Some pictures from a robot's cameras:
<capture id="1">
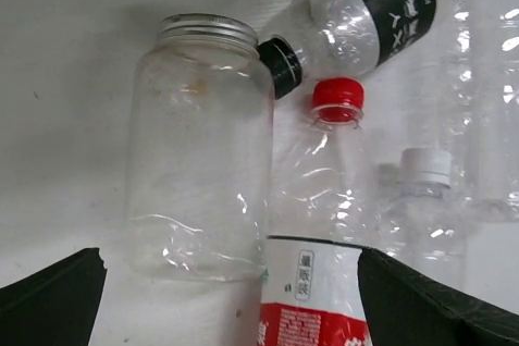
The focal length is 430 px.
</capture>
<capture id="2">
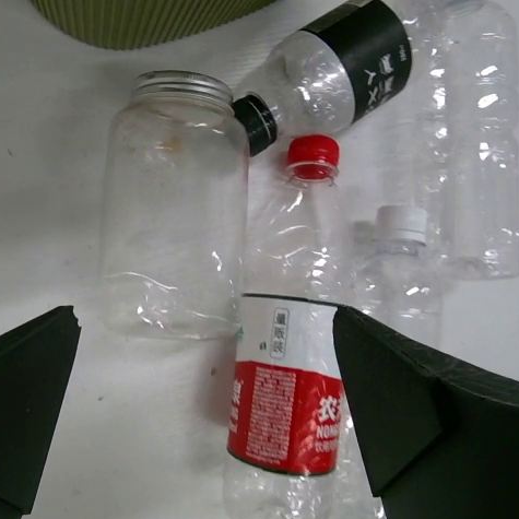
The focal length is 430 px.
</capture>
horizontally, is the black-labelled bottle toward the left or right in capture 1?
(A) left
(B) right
B
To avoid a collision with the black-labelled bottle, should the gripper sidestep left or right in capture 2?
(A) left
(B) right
A
